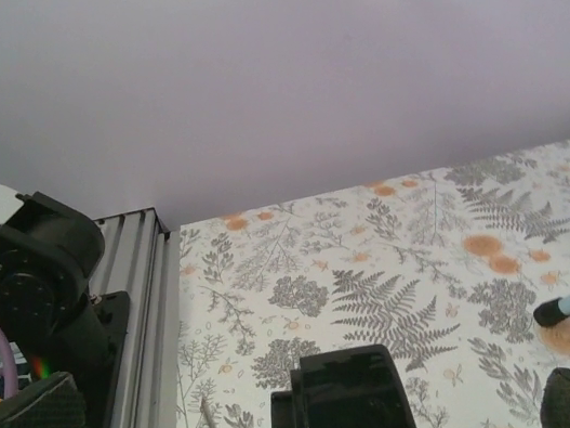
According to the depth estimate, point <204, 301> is 480 mm from the camera.
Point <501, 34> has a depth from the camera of 660 mm.
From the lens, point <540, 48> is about 681 mm away.
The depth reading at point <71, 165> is 642 mm.
